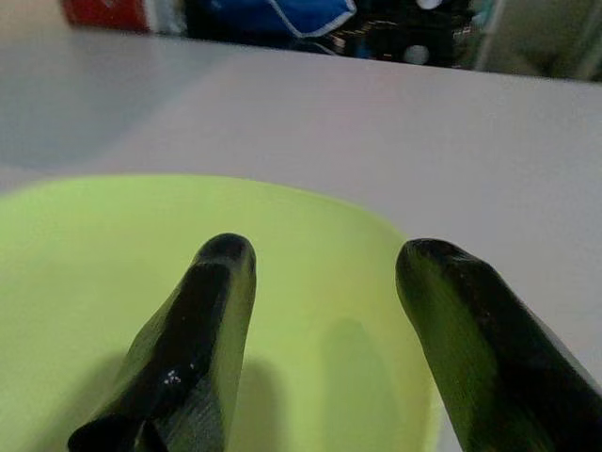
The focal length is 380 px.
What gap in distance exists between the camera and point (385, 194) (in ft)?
0.778

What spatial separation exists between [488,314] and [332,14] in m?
0.674

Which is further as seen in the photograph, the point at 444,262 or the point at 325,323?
the point at 325,323

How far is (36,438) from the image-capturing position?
11.5cm

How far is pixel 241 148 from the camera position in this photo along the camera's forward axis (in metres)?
0.281

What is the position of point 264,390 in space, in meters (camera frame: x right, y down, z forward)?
(-0.013, 0.056, 0.124)

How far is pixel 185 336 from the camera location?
6.1 cm

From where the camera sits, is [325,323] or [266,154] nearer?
[325,323]

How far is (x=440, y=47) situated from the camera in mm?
828

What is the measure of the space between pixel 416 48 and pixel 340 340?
843 millimetres

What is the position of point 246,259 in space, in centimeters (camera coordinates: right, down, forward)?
(-1.4, 0.9, 9.4)

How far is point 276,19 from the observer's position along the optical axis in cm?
62.8

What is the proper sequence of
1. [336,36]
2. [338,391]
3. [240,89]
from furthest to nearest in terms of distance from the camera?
[336,36] > [240,89] > [338,391]

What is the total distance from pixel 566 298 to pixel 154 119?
314mm

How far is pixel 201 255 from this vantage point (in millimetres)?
86

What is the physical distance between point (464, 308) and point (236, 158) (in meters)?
0.221

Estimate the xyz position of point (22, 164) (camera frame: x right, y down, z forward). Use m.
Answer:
(-0.187, -0.038, 0.247)

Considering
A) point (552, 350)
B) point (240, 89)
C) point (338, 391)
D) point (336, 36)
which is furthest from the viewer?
point (336, 36)

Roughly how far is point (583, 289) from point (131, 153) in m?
0.281

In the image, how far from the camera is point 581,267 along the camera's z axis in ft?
0.626

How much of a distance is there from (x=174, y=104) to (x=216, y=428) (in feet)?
1.101

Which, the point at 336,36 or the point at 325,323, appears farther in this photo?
the point at 336,36

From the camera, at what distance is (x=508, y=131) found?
33.5cm
